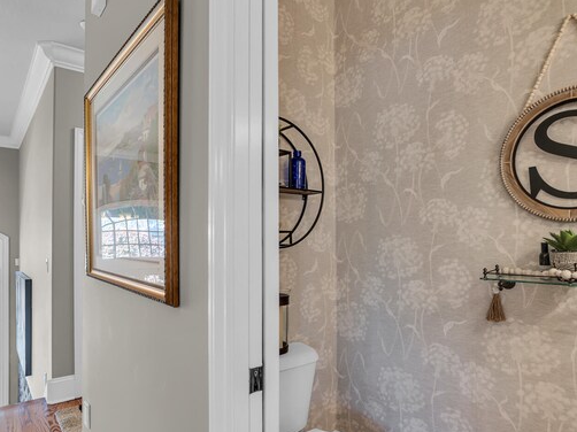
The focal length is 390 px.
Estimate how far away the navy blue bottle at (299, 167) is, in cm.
182.0
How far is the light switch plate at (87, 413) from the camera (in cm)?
182.5
